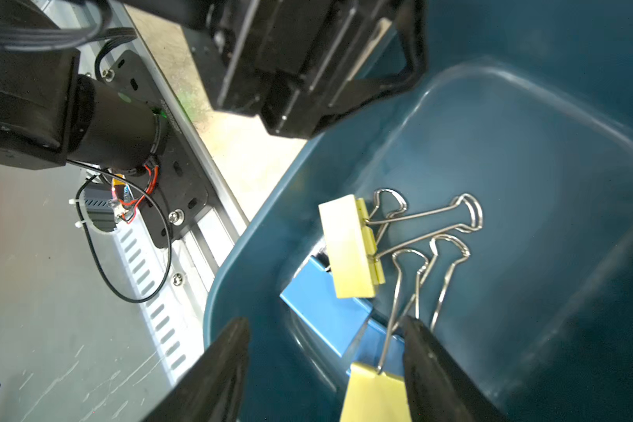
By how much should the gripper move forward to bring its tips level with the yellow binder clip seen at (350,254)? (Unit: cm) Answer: 5.2 cm
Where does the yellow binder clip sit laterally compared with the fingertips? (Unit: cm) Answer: 1.3 cm right
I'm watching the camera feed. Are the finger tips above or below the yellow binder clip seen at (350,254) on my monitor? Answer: below
